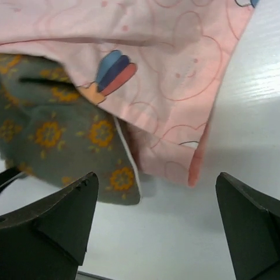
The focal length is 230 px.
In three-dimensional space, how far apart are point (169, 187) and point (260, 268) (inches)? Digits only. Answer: 6.2
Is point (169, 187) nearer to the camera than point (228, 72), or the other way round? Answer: point (228, 72)
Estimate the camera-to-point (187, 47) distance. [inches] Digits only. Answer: 8.0
